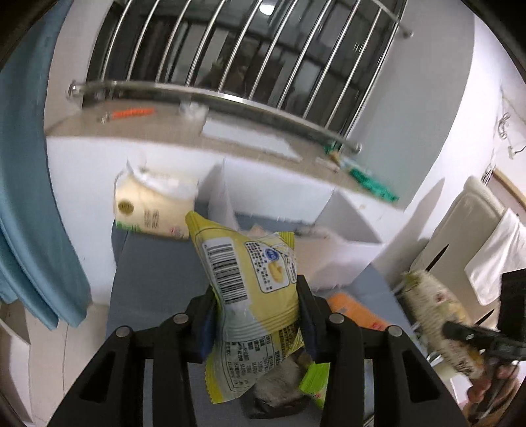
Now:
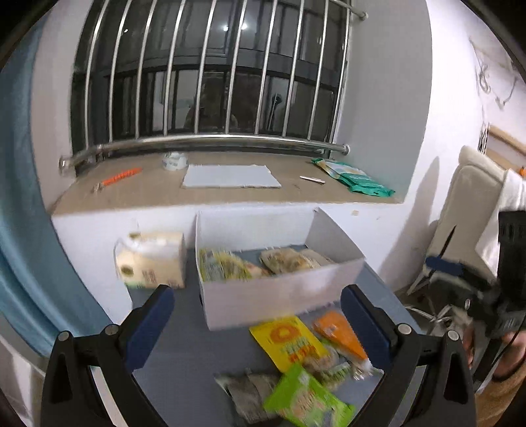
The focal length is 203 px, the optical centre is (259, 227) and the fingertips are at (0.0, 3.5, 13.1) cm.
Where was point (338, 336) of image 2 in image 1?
[351, 317]
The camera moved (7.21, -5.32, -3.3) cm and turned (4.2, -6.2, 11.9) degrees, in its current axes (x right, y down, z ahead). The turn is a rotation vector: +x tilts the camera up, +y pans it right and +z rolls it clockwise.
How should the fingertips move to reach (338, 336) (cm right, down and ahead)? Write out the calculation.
Same point in image 1: (351, 317)
Lens distortion: too large to triangulate
Depth ~ 27.9 cm
Right of the camera ~ 13.0 cm
Down from the camera ~ 17.9 cm
Offset = (right, down, depth) - fingertips = (13.0, 17.9, 27.9) - (0.0, 3.5, 13.1) = (13.0, 14.4, 14.8) cm
Would the fingertips close on that exact spot? no
